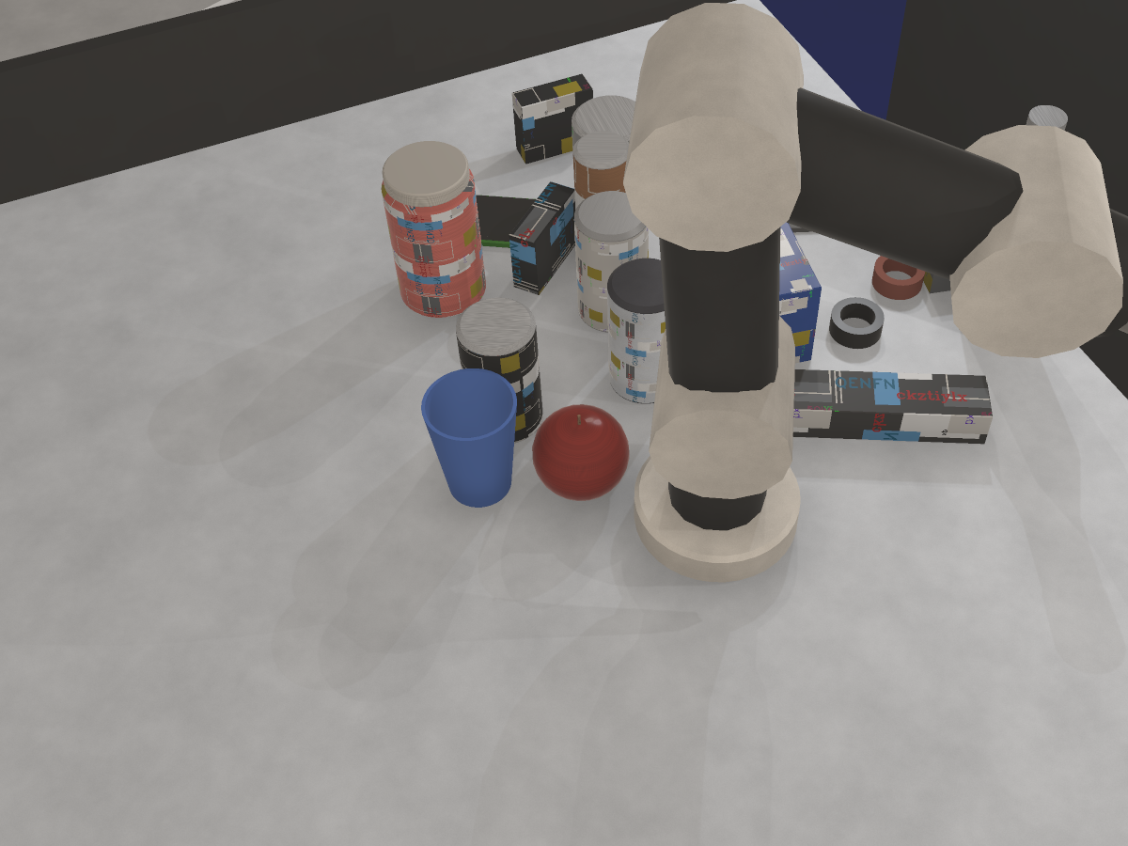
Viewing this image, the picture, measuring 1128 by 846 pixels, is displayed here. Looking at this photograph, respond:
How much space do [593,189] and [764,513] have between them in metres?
0.352

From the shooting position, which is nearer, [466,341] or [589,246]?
[466,341]

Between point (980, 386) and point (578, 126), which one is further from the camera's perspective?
point (578, 126)

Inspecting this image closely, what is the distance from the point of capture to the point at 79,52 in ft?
4.603

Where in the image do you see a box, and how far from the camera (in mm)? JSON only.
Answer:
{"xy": [543, 238], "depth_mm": 1269}

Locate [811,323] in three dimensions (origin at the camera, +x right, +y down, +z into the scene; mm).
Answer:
(219, -88, 1199)

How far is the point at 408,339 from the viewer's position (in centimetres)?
127.5

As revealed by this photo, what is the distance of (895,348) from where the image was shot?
48.95 inches

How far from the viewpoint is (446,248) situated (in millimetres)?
1220

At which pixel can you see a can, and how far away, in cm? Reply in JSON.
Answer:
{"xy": [603, 250], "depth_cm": 118.7}

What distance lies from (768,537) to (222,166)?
743mm

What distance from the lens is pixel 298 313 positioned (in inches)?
51.32

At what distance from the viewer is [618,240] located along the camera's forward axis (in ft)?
3.864

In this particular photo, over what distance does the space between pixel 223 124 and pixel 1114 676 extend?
108.2cm

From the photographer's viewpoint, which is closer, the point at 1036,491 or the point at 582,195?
the point at 1036,491

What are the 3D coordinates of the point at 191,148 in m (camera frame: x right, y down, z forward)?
(-0.421, -0.310, 1.535)

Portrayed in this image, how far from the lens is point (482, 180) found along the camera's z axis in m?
1.420

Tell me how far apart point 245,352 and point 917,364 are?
0.620 metres

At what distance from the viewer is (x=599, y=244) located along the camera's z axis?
3.882 feet
